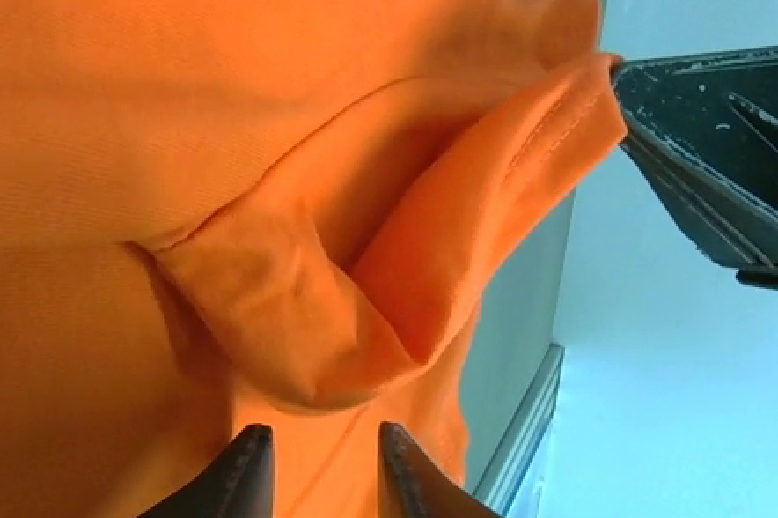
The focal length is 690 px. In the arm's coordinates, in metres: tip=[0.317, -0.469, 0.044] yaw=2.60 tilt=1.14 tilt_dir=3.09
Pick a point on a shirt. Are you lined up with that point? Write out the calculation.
Shirt: at (310, 323)
Where the gripper would land if it went straight down: (241, 415)
Error right in the picture ≈ -0.003 m
Error up in the picture ≈ 0.028 m
Picture right, in the arm's axes = (cos(yaw), sin(yaw)) = (cos(2.60), sin(2.60)) = (-0.857, 0.516)
Picture up, in the arm's axes = (-sin(yaw), cos(yaw)) = (-0.516, -0.857)
Move = error right * picture right + error up * picture up = -0.003 * (-0.857, 0.516) + 0.028 * (-0.516, -0.857) = (-0.012, -0.026) m
Goal = tip + move = (0.317, -0.469) + (-0.012, -0.026) = (0.305, -0.495) m
Distance to move = sqrt((-0.012)^2 + (-0.026)^2) = 0.029 m
Lined up (within 0.02 m)? 0.029 >= 0.02, so no
